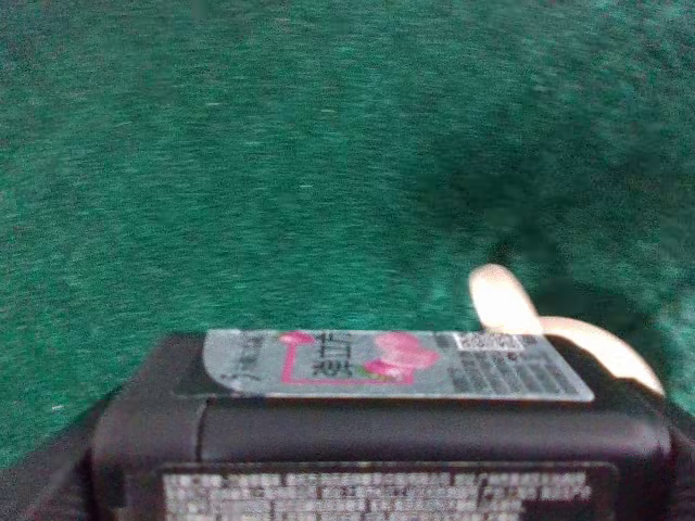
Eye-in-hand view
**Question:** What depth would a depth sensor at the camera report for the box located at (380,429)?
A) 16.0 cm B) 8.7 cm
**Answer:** B

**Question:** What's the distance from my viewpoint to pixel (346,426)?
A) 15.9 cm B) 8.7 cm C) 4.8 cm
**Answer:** B

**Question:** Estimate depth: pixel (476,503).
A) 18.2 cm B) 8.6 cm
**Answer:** B

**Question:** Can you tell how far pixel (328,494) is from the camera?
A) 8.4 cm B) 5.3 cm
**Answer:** A

